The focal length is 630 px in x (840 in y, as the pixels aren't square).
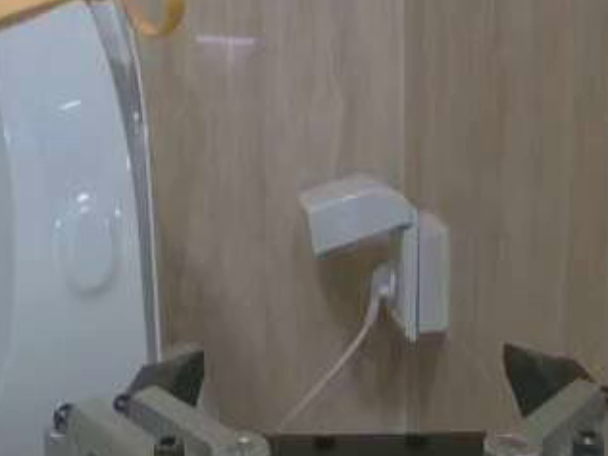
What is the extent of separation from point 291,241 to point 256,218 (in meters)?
0.045

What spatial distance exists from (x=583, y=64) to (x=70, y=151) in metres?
0.345

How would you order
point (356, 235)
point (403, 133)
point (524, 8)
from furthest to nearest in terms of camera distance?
1. point (403, 133)
2. point (356, 235)
3. point (524, 8)

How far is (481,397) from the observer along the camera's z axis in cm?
62.8

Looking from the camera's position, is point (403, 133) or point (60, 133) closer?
point (60, 133)

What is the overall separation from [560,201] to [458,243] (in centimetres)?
17.5

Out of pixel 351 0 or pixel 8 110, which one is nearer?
pixel 8 110

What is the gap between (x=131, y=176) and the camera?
1.251ft

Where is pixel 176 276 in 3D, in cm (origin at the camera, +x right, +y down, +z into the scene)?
(-14.5, 3.9, 72.0)

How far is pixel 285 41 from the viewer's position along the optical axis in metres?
0.712

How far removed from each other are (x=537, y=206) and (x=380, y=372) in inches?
12.28

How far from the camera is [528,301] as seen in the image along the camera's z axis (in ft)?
1.705

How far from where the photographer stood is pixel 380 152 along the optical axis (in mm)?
739

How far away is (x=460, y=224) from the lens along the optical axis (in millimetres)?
633

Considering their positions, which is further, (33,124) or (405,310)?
(405,310)

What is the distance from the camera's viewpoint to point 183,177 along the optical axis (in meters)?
0.709

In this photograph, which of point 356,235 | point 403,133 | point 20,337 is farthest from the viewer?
point 403,133

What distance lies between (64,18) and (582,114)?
1.157 ft

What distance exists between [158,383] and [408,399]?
2.052 feet

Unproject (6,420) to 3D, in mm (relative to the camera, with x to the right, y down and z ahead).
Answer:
(-167, 80, 362)

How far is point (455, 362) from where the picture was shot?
0.662m

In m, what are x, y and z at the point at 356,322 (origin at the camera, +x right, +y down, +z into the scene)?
(0.063, 0.083, 0.748)

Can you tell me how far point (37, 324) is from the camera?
365 mm
